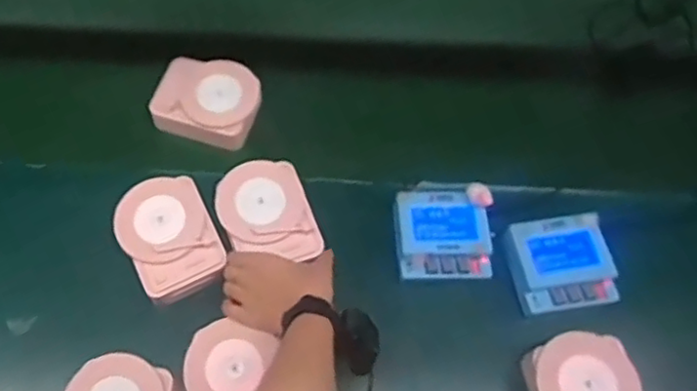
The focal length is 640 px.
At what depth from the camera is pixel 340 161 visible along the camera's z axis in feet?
3.155

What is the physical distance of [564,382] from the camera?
2.260ft

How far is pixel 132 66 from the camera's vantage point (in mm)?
918

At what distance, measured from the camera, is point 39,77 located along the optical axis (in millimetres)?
866

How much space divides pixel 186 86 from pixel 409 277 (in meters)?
0.367

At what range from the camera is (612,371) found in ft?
2.288

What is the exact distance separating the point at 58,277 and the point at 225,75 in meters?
0.379

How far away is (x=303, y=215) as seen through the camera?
73.5 cm

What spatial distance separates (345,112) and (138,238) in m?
0.379

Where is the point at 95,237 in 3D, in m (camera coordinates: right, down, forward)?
(-0.374, 0.060, 0.903)

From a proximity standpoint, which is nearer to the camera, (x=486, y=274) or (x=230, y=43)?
(x=486, y=274)

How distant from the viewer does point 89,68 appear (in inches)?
35.30

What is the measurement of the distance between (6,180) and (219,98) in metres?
0.326

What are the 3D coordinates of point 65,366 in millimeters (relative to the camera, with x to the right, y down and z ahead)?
(-412, 245, 905)

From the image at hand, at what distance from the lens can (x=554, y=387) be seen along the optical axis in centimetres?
68.6

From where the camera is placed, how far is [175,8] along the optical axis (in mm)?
892

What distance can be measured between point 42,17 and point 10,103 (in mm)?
325

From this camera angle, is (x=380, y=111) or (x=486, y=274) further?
(x=380, y=111)

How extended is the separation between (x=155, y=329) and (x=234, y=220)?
0.313 m

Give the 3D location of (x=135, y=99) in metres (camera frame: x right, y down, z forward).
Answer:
(-0.326, -0.145, 0.924)
